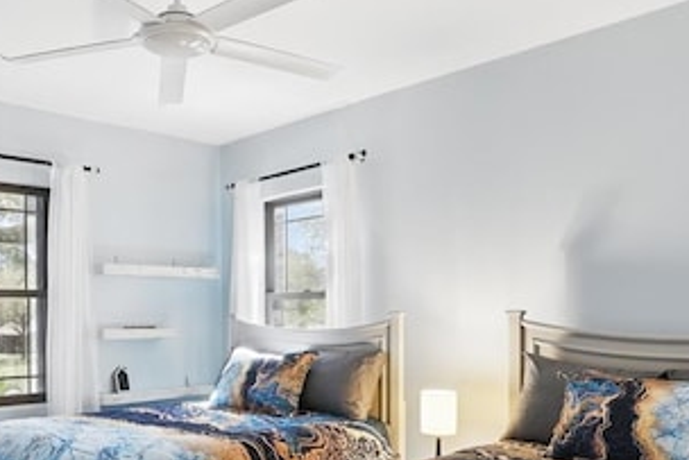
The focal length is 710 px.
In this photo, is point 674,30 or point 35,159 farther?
point 35,159

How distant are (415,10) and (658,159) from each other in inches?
50.0

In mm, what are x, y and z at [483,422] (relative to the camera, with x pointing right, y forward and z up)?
(726, 3865, -1041)

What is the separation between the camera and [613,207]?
11.9 feet

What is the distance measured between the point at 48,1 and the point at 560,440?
274 cm

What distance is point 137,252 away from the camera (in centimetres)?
493

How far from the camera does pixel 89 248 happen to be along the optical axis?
4.52 meters

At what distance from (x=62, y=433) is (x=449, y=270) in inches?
90.4

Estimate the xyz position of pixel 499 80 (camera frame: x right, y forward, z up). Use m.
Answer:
(0.78, 4.07, 0.76)

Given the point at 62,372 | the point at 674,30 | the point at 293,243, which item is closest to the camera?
the point at 674,30

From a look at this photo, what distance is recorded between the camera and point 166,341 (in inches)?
199

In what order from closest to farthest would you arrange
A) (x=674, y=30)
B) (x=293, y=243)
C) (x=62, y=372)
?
(x=674, y=30) → (x=62, y=372) → (x=293, y=243)

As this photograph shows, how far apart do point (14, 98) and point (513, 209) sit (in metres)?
3.00

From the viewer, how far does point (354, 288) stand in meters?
4.47

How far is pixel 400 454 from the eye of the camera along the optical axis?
3.98 meters

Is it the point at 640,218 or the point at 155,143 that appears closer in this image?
the point at 640,218

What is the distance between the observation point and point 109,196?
190 inches

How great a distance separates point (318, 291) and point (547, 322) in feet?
5.46

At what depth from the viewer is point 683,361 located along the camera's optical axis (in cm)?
314

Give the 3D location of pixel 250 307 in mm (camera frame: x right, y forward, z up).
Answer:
(-689, 5042, -560)

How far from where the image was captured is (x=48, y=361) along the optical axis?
4.20m

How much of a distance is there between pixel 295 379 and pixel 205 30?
2.01 m
